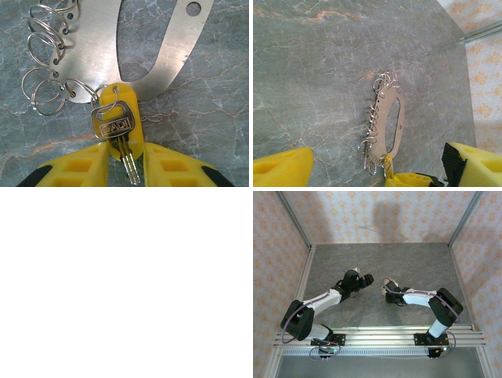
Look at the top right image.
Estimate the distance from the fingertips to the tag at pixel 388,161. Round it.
roughly 18 centimetres
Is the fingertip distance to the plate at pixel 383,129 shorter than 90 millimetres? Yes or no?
No.
